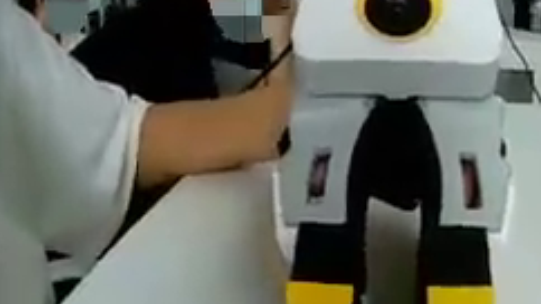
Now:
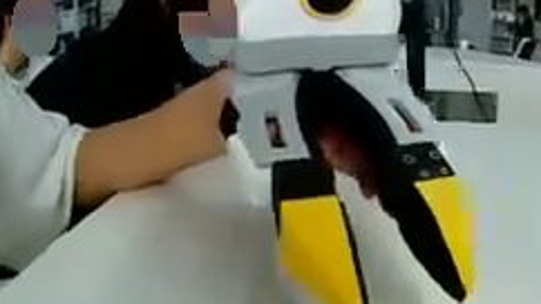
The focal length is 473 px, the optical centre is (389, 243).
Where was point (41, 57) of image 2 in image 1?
[72, 34]
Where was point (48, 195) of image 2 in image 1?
[108, 173]
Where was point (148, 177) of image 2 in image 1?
[219, 163]
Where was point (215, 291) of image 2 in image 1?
hidden
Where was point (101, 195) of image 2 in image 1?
[166, 179]
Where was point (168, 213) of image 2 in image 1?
[248, 196]
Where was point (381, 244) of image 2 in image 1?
hidden
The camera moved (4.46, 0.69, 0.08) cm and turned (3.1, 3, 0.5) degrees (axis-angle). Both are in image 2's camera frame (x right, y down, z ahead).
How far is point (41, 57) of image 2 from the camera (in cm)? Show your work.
Match in image 1: (72, 34)
Lens distortion: too large to triangulate
Depth by eye ≈ 111.4 cm
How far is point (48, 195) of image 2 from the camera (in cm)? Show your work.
Match in image 1: (108, 173)
Lens distortion: too large to triangulate
Depth by eye ≈ 32.9 cm
